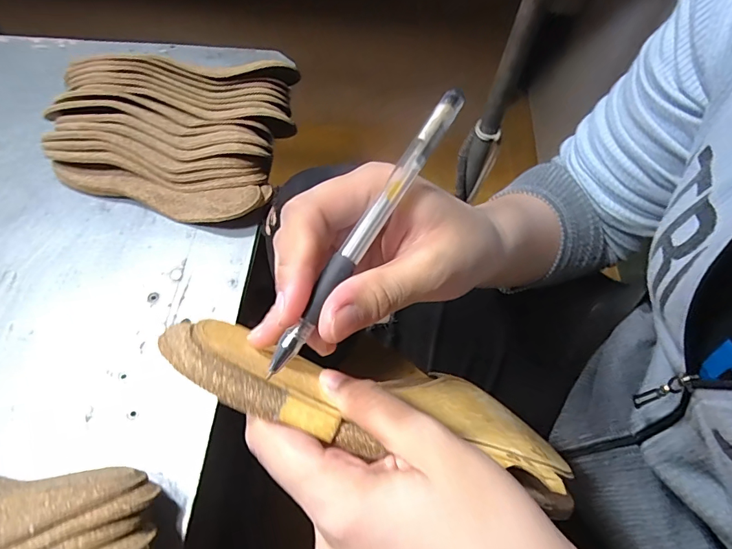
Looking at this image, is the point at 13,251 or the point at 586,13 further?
the point at 586,13

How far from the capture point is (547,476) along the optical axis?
20.4 centimetres

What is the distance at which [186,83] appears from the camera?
44.9 centimetres

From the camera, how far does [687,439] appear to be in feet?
0.813

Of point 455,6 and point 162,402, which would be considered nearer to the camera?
point 162,402

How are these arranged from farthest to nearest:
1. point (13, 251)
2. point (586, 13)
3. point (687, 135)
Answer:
point (586, 13) → point (13, 251) → point (687, 135)

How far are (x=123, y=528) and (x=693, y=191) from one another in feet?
1.199

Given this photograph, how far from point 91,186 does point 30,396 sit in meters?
0.218

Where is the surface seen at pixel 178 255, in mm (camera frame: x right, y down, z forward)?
(-186, -19, 399)

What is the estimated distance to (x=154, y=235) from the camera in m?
0.411

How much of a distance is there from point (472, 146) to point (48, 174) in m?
0.564

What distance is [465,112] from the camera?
4.877ft

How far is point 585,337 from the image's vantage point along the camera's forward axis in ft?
1.270

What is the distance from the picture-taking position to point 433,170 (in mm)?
1459

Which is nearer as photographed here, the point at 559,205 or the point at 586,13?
the point at 559,205

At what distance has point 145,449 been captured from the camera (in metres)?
0.304

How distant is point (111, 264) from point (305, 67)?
0.877 meters

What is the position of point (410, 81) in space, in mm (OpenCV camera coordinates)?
(134, -615, 1362)

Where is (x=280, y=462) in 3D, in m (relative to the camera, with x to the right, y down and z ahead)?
(-0.032, 0.069, 0.153)

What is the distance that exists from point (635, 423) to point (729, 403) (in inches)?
4.37

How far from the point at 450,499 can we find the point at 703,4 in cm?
26.5

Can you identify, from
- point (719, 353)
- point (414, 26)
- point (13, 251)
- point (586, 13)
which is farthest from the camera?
point (414, 26)

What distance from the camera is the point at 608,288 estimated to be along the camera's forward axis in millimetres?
381
